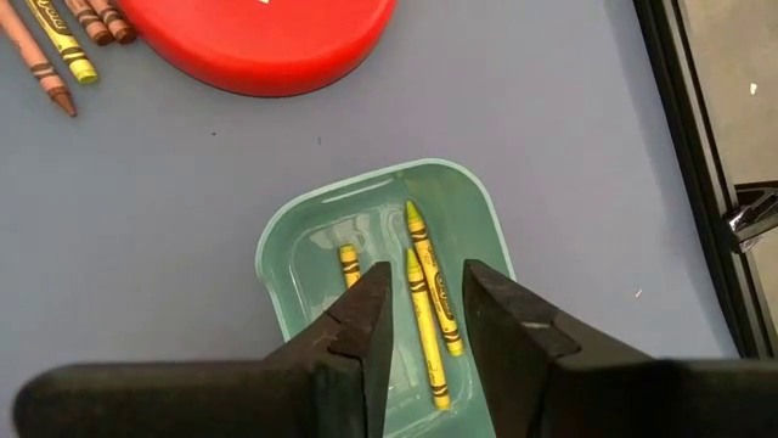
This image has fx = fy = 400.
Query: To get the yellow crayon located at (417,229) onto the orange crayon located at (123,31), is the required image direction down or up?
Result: up
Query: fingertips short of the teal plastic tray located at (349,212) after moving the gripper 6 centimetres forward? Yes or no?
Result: yes
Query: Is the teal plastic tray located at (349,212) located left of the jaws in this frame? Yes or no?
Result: yes
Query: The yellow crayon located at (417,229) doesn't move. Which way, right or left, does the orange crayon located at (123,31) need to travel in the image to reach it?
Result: right
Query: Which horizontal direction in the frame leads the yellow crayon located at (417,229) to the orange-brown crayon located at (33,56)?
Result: left
